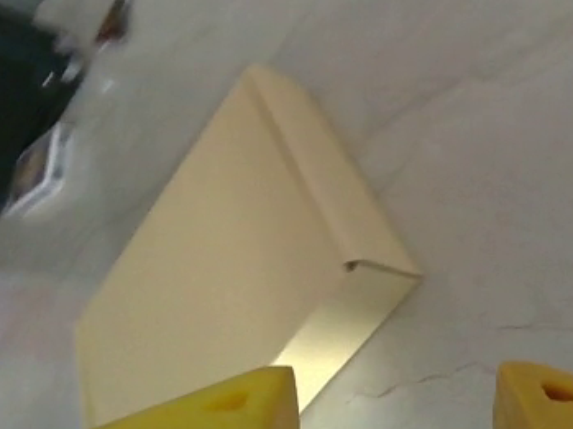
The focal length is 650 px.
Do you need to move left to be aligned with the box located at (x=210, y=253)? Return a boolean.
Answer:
True
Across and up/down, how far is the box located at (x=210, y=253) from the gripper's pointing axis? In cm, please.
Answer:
8.4 centimetres to the left; 10.4 centimetres down
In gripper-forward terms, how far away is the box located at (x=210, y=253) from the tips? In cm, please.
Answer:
18.6 centimetres
